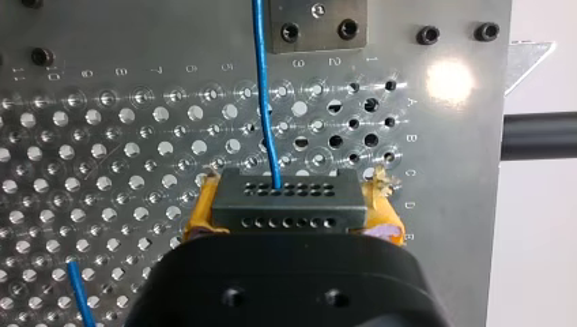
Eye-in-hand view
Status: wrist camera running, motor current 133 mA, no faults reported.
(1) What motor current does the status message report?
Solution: 133 mA
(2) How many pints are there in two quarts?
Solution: Four pints
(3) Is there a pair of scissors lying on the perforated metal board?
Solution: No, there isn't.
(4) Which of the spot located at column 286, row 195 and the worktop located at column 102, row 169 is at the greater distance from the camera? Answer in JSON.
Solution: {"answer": "worktop"}
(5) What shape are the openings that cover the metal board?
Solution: The openings are round.
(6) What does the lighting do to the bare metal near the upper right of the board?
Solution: It leaves a bright, glaring reflection on the metal.
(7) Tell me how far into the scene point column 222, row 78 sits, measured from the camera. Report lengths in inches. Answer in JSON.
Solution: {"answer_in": 9.0}
